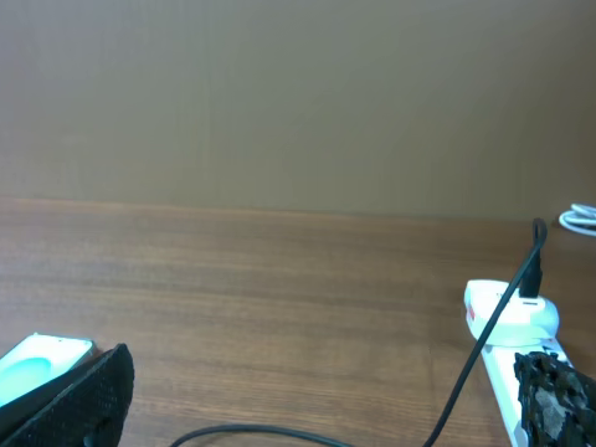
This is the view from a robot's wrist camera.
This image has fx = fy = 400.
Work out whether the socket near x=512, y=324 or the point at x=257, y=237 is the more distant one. The point at x=257, y=237 is farther.
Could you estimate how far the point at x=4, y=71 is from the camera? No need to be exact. Somewhere near 63 cm.
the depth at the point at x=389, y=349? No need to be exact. The camera is 36 cm from the point at x=389, y=349.
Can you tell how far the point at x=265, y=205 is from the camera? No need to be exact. It's 66 cm away.
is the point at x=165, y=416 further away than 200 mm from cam Yes
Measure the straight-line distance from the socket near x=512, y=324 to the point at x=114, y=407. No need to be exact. Estimated: 32 cm.
